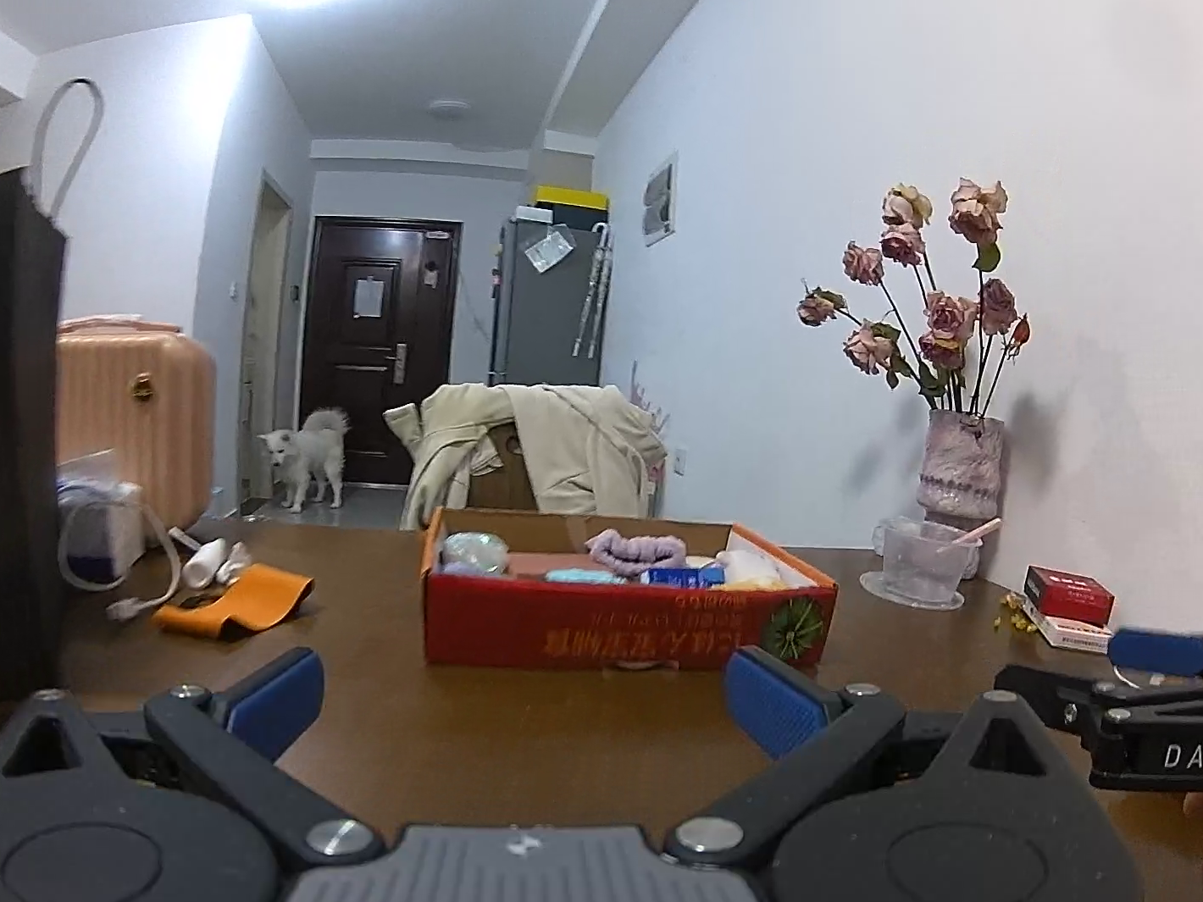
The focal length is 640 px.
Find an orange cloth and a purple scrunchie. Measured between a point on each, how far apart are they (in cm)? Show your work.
Orange cloth: pixel (238, 600), depth ≈ 48.6 cm
Purple scrunchie: pixel (632, 548), depth ≈ 61.2 cm
Gap in the image plane ≈ 34.6 cm
Depth gap = 61.2 - 48.6 = 12.6 cm
Total distance = √(gap in the image plane² + depth gap²) = √(34.6² + 12.6²) = 36.8 cm
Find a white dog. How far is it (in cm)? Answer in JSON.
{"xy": [304, 454], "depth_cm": 372.8}
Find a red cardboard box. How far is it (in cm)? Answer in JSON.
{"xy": [614, 623], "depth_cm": 44.4}
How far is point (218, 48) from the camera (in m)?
2.187
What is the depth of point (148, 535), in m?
0.587
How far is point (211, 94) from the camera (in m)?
2.237
